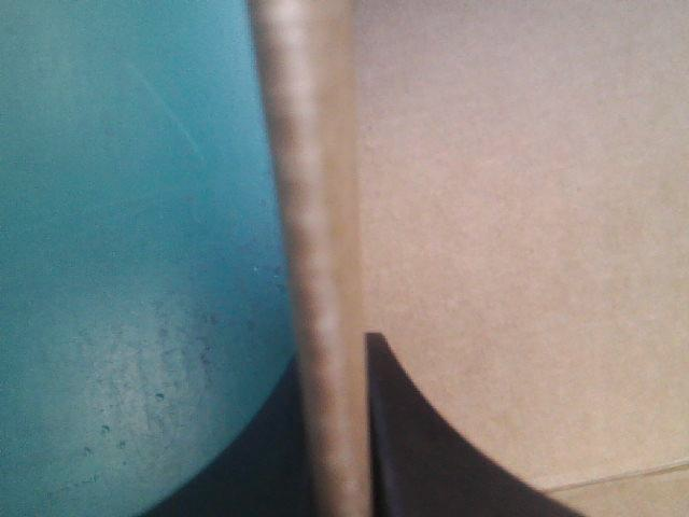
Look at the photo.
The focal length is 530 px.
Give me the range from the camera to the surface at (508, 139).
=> Depth: 249 millimetres.
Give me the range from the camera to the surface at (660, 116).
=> Depth: 246 millimetres.
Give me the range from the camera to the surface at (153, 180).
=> Depth: 264 millimetres.
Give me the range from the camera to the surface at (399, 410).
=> Depth: 83 millimetres.
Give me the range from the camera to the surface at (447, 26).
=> Depth: 252 millimetres.
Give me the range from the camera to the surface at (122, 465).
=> Depth: 260 millimetres.
